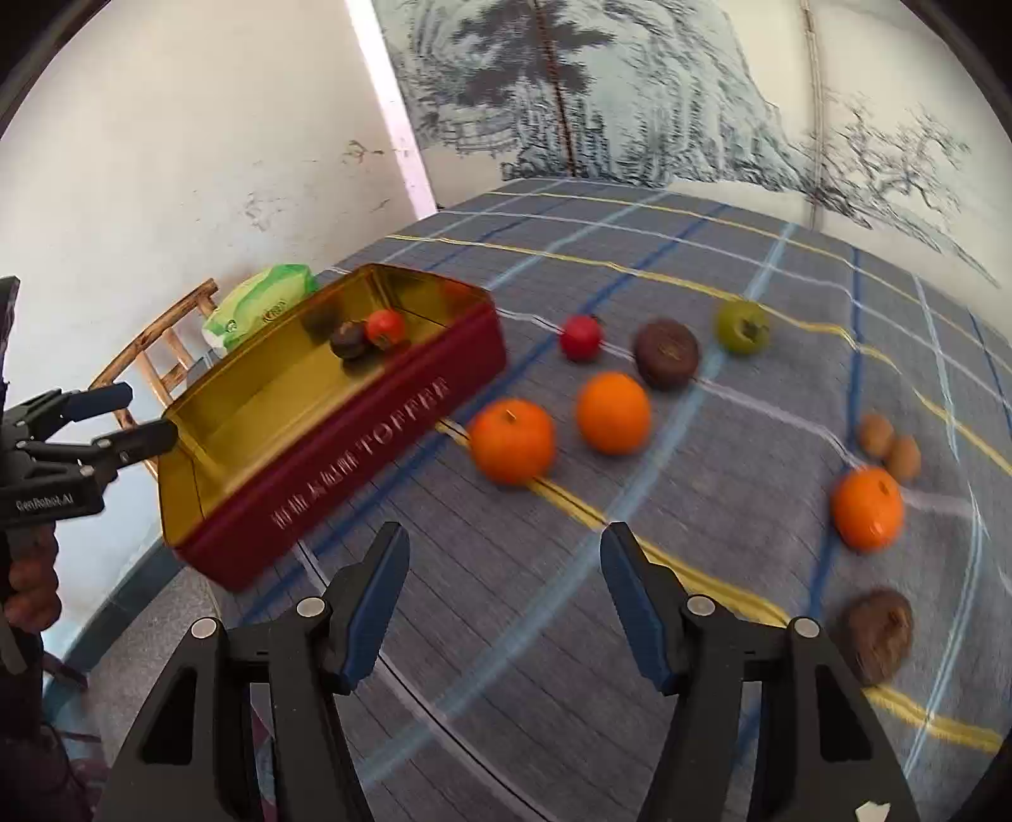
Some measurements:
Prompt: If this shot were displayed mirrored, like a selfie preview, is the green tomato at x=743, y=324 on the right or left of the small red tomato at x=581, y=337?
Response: left

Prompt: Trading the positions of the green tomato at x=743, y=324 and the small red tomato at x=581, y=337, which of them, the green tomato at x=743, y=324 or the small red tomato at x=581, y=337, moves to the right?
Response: the small red tomato

